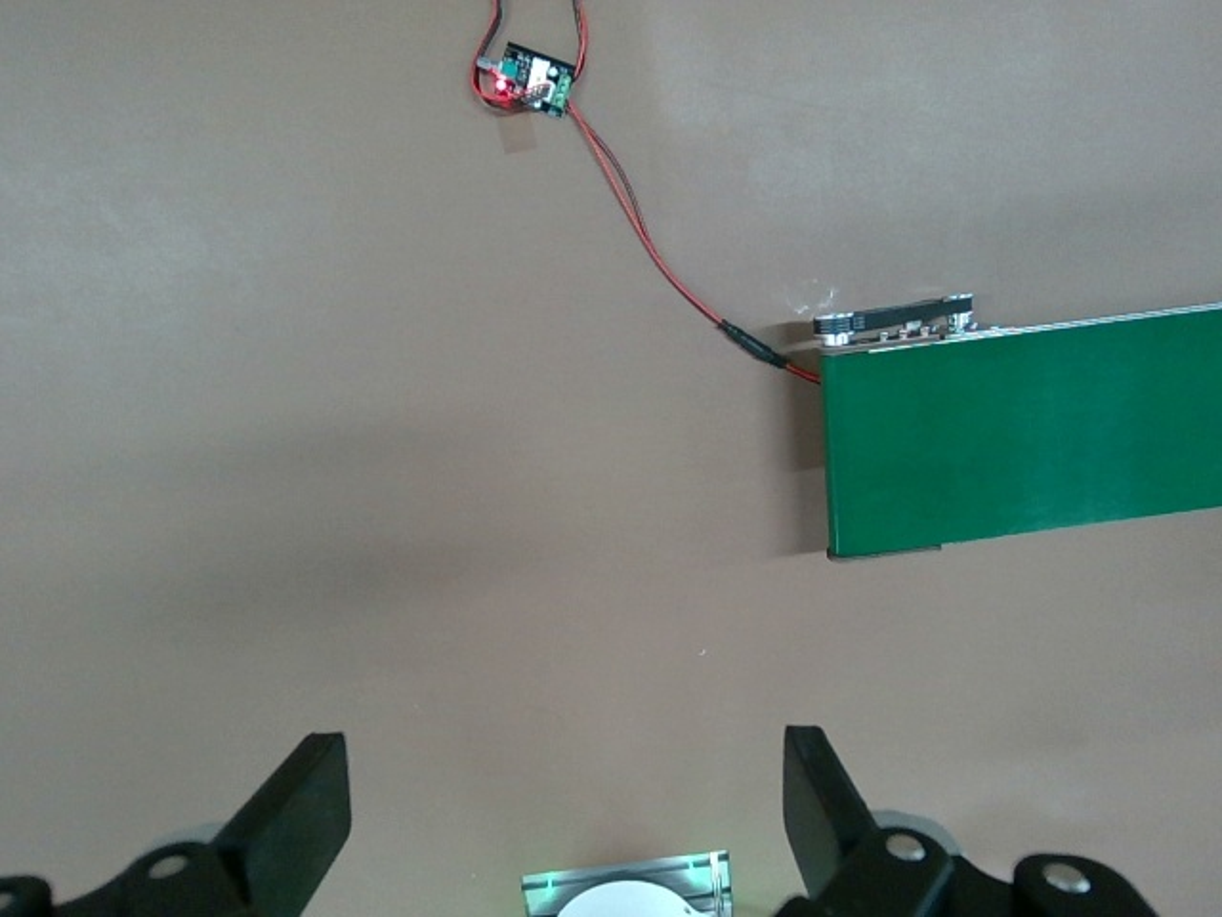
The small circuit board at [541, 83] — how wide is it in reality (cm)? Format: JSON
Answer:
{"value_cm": 3.5}
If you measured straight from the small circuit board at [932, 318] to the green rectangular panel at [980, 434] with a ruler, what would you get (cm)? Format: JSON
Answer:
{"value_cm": 8.9}
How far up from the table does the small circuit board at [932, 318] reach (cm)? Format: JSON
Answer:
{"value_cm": 6.6}
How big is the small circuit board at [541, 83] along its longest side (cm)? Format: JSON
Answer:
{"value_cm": 4.9}
